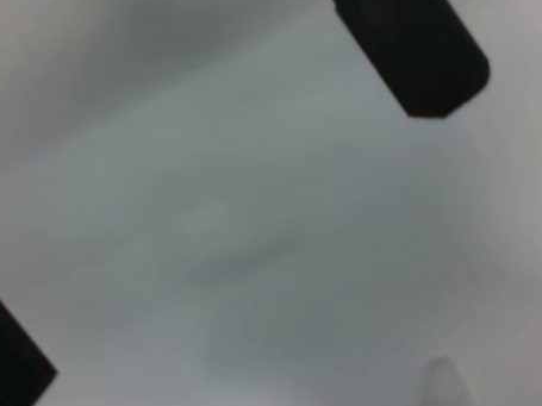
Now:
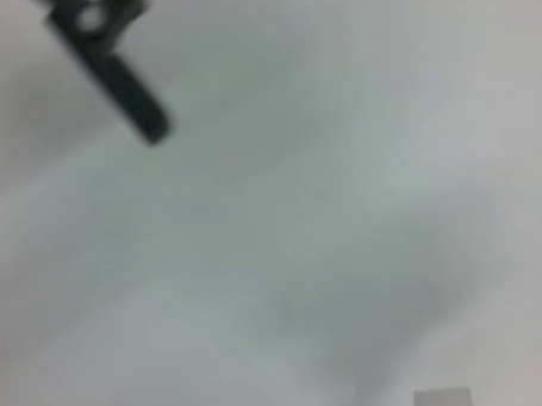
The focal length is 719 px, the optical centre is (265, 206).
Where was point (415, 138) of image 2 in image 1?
out of view
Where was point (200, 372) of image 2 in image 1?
[333, 371]
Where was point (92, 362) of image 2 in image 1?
[195, 343]
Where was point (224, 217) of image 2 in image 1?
[380, 175]
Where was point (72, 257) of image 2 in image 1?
[176, 208]
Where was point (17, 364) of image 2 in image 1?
[102, 336]
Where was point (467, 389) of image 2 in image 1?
out of view
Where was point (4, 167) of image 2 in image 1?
[94, 83]
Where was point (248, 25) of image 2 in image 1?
out of view
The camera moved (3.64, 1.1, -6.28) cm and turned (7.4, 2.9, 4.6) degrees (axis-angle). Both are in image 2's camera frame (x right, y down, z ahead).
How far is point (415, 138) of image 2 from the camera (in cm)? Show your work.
Match in image 1: out of view, so can't triangulate
Estimated depth ~ 25.7 cm
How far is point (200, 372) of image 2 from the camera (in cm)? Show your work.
Match in image 1: (333, 371)
Lens distortion: small
Corrected for the turn = (333, 371) rotated by (-7.4, -2.9, -4.6) degrees = (316, 467)
Parallax in x = 316 - 200 = 116 px
Pixels from centre = 316 - 265 = 51 px
Depth = (focal length * move right - pixels from centre * move ahead) / parallax = (719 * 3.64 - 51 * (-6.28)) / 116 = (2617.16 - (-320.28)) / 116 = 2937.44 / 116 = 25.3 cm
